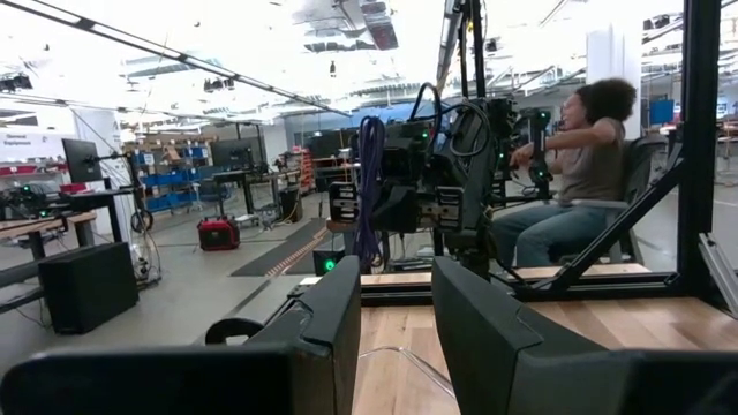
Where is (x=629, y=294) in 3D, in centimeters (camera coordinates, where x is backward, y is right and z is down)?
(-65.9, 46.0, 15.1)

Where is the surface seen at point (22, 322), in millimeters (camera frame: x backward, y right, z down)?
(-3199, -3025, 973)

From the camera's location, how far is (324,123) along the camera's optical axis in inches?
225.86

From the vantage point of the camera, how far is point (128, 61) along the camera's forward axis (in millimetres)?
5072

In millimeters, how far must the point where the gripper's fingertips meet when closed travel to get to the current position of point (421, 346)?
513

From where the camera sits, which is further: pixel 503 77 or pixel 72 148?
pixel 503 77

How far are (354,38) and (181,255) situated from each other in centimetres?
378.5

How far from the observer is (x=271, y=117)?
5.699 meters

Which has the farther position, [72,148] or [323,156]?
[323,156]

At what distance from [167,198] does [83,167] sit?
5.650 ft

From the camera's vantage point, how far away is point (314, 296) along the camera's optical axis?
7.7cm

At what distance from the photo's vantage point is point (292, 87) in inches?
218.30

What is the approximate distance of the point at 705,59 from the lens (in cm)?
58.5

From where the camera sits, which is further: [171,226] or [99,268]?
[171,226]

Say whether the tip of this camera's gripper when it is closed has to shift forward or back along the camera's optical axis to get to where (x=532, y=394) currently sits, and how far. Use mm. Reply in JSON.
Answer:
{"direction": "back", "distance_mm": 56}

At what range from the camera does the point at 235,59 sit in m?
5.319

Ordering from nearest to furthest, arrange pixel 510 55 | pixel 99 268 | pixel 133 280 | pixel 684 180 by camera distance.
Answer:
pixel 684 180
pixel 99 268
pixel 133 280
pixel 510 55

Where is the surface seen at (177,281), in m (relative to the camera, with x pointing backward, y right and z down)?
(-3.928, -2.059, 0.760)

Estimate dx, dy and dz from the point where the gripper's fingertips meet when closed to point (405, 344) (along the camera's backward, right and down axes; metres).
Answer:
(-0.482, 0.044, 0.194)

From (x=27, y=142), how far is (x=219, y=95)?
92.61 inches

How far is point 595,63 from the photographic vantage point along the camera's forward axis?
4.360 m

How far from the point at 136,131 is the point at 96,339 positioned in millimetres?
3492

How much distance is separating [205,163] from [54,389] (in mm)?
6237

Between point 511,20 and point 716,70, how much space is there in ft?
16.430

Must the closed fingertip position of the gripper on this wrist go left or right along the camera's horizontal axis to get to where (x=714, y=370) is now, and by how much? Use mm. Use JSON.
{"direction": "right", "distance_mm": 23}

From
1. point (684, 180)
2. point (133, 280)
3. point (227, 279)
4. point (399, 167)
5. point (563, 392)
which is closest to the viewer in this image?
point (563, 392)

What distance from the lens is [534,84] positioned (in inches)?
197.83
